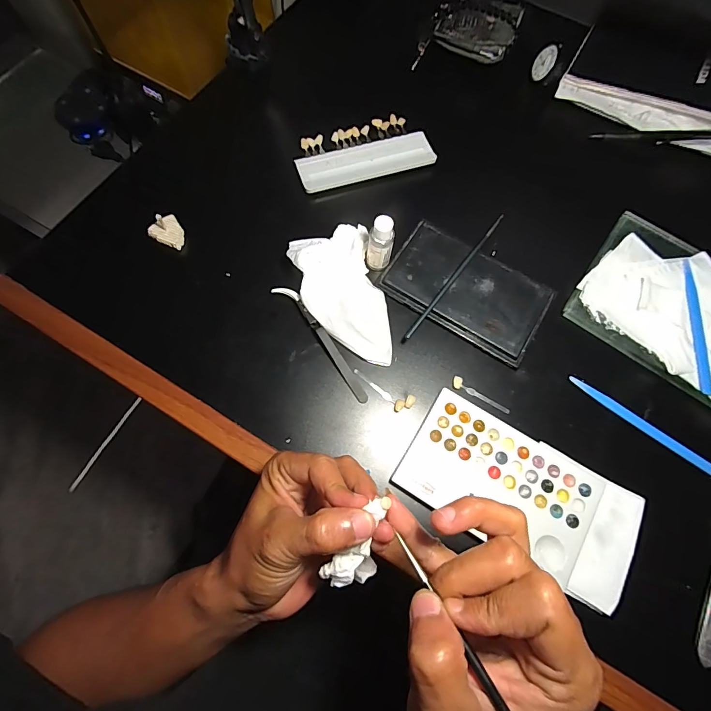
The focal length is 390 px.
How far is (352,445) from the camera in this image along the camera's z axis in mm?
331

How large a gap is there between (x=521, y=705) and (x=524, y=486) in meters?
0.171

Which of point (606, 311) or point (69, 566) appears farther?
point (69, 566)

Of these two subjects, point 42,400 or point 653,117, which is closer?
point 653,117

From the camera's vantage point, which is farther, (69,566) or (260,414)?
(69,566)

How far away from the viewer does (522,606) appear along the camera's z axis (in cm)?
16.2

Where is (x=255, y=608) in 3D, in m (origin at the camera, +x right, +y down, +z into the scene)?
(-0.060, 0.152, 0.232)

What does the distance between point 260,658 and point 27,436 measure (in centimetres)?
117.4

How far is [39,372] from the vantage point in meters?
1.145

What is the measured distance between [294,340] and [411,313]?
0.116 metres

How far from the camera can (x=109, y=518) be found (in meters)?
1.045

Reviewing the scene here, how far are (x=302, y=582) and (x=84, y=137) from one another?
0.789m

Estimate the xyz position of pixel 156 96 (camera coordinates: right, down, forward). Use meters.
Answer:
(-0.337, -0.438, 0.654)

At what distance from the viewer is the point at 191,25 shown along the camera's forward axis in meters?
0.544

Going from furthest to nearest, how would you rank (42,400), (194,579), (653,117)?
1. (42,400)
2. (653,117)
3. (194,579)

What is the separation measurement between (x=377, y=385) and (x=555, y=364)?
0.169 meters

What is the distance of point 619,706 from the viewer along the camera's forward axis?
0.276 m

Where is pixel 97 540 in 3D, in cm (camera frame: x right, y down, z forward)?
(-68.0, 49.0, 101.9)

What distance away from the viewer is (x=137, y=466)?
109.3 cm

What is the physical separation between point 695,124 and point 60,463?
4.899 feet

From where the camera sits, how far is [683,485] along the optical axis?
470mm

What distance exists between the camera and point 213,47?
57.6 centimetres

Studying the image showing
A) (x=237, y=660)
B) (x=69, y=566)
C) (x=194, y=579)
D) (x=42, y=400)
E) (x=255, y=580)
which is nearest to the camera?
(x=255, y=580)
